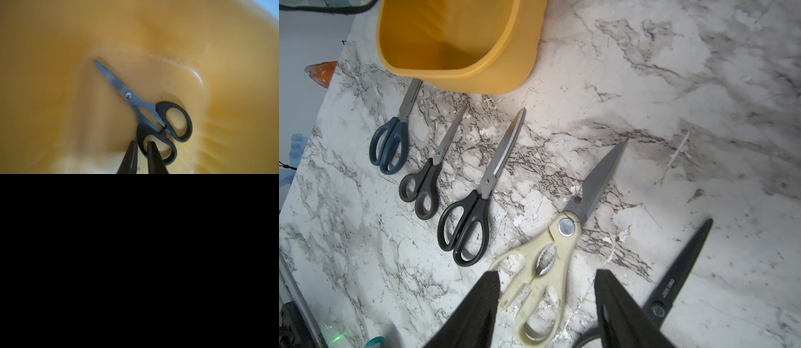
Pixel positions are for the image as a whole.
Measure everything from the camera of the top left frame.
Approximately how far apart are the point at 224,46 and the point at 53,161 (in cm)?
16.6

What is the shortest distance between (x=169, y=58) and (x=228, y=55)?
50 mm

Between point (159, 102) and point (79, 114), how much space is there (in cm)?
7.6

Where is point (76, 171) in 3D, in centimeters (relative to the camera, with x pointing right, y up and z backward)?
(-5.6, -7.1, -8.9)

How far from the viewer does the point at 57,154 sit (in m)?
0.084

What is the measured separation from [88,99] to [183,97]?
100mm

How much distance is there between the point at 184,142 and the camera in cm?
10.9

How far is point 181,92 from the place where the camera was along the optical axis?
0.373 feet

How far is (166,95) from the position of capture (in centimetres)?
10.9

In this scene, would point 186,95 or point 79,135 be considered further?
point 186,95

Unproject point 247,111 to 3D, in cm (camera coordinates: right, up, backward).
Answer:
(9.4, -2.0, -8.4)

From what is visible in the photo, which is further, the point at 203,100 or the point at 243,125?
the point at 203,100

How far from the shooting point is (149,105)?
103 millimetres

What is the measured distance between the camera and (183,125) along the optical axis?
0.114 meters

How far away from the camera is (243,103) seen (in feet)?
0.284

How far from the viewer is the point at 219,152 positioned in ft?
0.326

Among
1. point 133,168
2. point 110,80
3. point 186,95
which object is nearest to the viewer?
point 133,168
